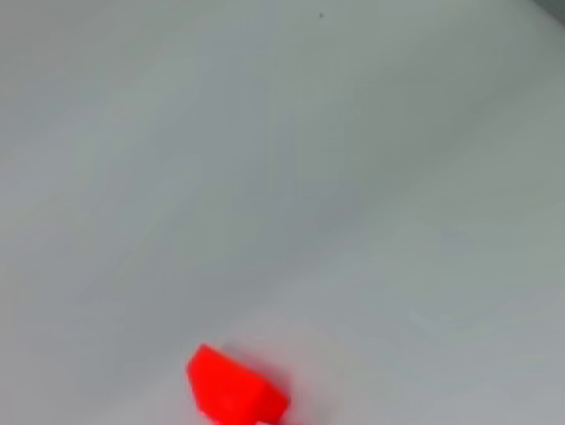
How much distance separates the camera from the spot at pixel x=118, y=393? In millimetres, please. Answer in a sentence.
The spot at pixel x=118, y=393 is at a depth of 400 millimetres.
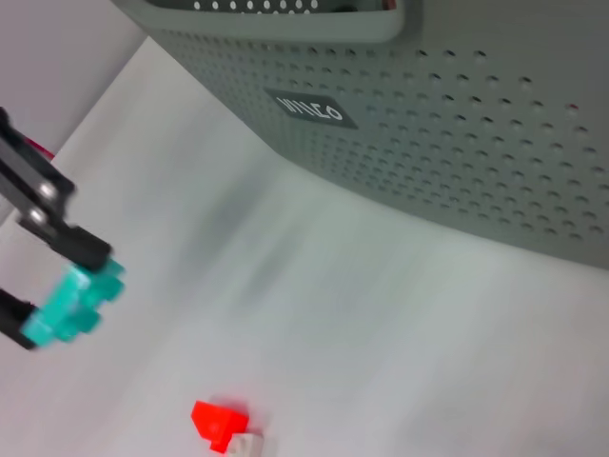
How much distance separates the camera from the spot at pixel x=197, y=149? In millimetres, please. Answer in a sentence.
The spot at pixel x=197, y=149 is at a depth of 520 millimetres.
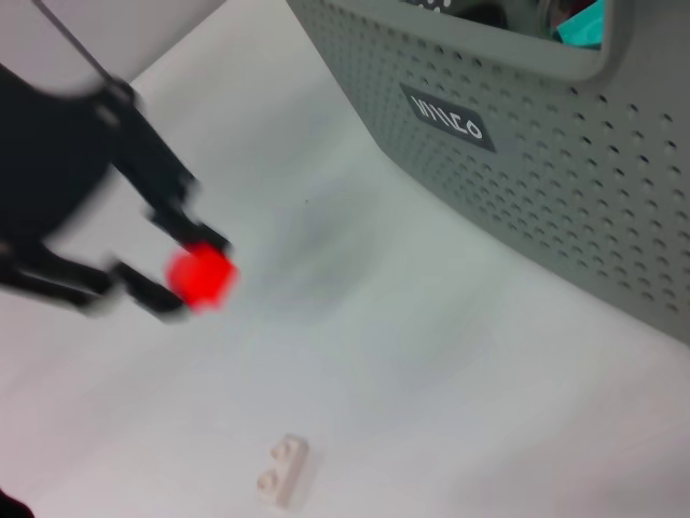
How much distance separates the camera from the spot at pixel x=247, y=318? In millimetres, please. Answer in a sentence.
The spot at pixel x=247, y=318 is at a depth of 419 millimetres.
